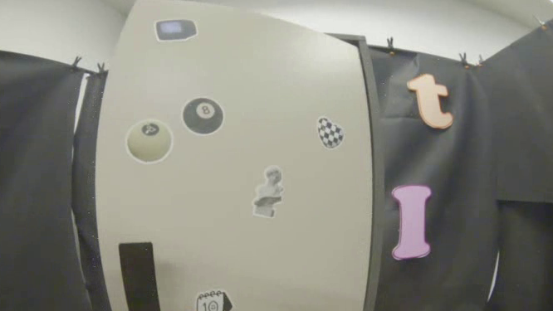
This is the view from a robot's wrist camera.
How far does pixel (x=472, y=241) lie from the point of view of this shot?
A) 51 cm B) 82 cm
B) 82 cm
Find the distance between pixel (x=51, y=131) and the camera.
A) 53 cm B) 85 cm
B) 85 cm
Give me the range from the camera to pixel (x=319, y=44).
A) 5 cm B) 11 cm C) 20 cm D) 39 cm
D) 39 cm
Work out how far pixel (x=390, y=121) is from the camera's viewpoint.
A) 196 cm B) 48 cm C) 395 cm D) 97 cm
D) 97 cm
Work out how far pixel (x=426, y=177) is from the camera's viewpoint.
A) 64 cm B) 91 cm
B) 91 cm
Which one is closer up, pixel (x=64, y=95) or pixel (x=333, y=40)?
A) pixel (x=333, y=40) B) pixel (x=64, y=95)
A) pixel (x=333, y=40)
